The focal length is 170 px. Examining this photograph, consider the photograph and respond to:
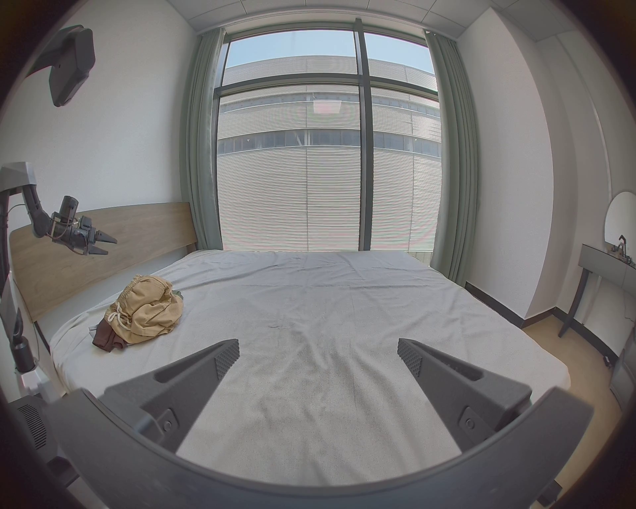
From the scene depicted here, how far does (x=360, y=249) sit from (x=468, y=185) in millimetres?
1197

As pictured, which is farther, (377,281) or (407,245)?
(407,245)

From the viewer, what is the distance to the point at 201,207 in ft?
4.39

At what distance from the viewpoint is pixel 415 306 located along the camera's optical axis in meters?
0.62

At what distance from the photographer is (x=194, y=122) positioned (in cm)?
109.8

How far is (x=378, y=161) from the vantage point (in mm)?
1332

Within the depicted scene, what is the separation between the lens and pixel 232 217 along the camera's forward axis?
152.2 cm

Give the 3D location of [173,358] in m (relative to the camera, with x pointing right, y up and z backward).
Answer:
(-0.421, -0.301, -0.359)

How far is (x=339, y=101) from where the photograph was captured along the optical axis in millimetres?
1274

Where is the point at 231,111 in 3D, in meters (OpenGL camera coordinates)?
(-0.861, 1.423, -1.289)

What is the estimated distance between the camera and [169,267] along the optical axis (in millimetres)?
1025

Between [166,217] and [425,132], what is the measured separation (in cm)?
239.9

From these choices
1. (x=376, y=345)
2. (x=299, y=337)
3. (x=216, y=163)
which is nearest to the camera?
(x=376, y=345)

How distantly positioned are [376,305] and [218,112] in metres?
2.15

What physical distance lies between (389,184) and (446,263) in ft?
2.99

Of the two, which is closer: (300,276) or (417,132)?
(300,276)

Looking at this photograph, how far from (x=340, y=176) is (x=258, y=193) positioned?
30.01 inches

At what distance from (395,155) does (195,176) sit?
179.6 cm

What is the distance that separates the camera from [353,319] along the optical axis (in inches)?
22.51

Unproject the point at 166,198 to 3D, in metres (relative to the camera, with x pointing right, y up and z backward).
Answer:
(-1.309, 0.488, -1.143)

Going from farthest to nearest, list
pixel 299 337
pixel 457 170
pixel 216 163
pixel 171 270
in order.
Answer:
pixel 216 163
pixel 457 170
pixel 171 270
pixel 299 337

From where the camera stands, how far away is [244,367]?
1.235 ft
